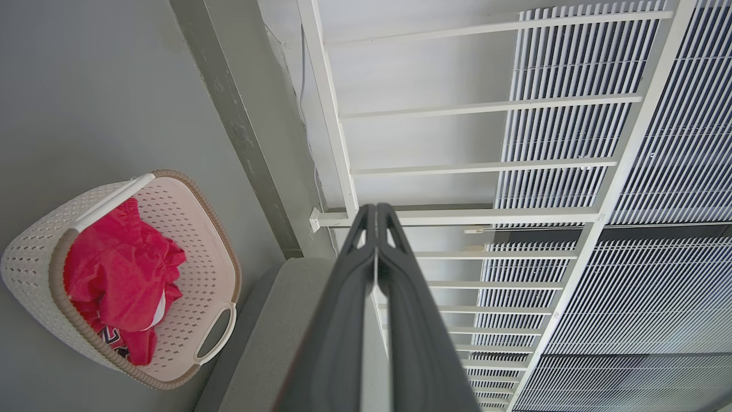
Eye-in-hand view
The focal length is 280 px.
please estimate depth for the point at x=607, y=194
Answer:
It's roughly 84.3 cm from the lens.
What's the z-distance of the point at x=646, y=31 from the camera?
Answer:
It's roughly 62.0 cm from the lens.
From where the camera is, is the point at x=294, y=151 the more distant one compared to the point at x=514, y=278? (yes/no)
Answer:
no
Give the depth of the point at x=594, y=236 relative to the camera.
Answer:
Somewhere near 93.6 cm.
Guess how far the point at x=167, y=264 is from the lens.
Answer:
48.3 cm, roughly.
